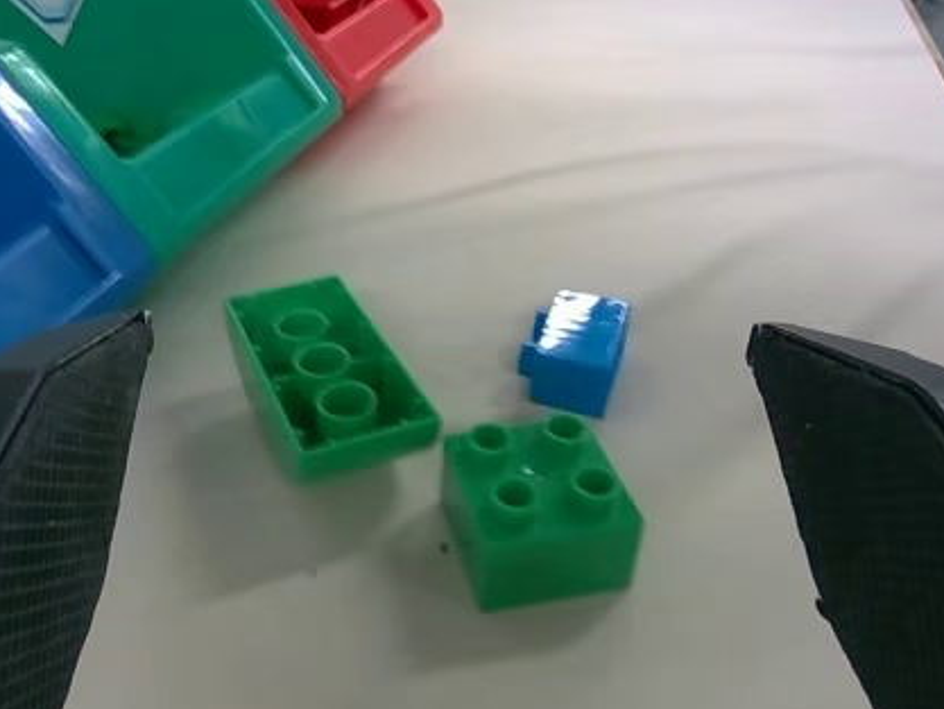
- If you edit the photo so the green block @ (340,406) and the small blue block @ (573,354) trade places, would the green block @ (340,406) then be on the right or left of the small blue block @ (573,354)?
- right
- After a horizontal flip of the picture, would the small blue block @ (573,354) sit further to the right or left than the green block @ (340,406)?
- left
